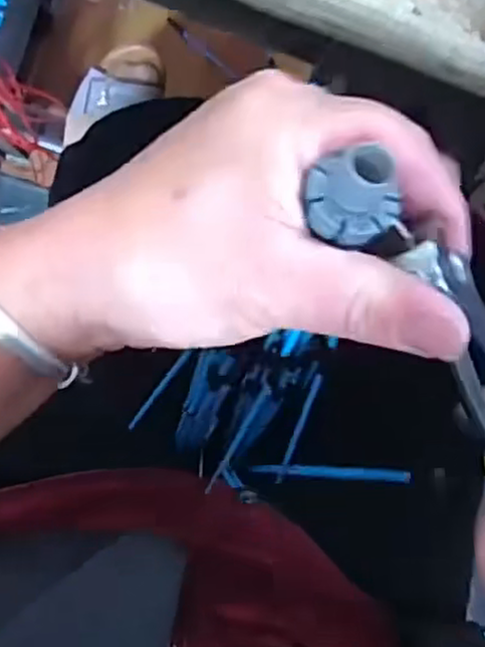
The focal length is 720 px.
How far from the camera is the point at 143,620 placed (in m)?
0.175

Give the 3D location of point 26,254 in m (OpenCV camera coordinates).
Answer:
(-0.057, -0.017, 0.187)

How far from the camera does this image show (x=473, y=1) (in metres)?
0.265

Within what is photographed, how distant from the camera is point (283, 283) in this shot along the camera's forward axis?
0.177 metres

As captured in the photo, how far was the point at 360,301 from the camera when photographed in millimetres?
177

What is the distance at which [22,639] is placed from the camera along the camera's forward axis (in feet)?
0.508

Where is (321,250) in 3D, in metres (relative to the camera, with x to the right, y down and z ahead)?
(0.019, -0.017, 0.181)

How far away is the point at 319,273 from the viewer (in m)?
0.177

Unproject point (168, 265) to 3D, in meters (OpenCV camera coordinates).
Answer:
(-0.019, -0.014, 0.179)

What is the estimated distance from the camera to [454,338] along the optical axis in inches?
6.72

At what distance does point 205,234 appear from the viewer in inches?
6.99

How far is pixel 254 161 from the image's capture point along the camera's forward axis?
180 mm
